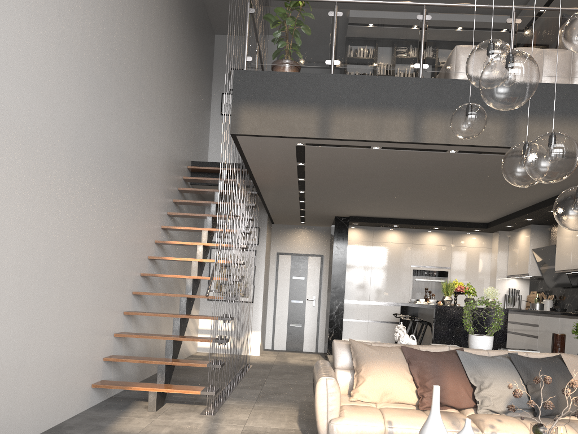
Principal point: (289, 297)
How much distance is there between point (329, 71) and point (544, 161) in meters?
9.09

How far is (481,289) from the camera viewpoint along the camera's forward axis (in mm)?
9231

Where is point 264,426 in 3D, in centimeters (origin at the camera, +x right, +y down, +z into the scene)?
(-22, 114, 437)

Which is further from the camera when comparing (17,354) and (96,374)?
(96,374)

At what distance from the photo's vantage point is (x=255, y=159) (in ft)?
17.9

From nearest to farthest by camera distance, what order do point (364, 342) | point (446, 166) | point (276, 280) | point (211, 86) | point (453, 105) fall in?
point (364, 342)
point (453, 105)
point (446, 166)
point (211, 86)
point (276, 280)

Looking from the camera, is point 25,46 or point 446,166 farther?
point 446,166

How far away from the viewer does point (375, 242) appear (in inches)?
366

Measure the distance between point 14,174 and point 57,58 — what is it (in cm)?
108

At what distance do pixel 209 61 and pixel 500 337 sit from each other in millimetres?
6849

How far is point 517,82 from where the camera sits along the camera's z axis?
6.56 feet

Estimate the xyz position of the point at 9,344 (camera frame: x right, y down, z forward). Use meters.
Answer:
(-1.88, 0.32, 3.34)

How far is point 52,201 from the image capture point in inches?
149

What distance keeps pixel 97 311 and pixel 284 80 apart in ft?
9.17

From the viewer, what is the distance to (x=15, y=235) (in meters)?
3.33

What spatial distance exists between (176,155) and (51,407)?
432cm

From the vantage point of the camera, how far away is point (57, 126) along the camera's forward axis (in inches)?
149

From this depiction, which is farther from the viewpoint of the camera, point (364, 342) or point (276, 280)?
point (276, 280)

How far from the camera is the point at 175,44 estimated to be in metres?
6.74

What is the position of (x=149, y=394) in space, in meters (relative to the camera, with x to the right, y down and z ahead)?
(-1.31, 0.91, 4.65)

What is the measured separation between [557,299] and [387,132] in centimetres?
498

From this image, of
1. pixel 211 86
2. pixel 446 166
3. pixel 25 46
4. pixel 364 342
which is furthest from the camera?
pixel 211 86

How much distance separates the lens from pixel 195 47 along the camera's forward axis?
25.8ft
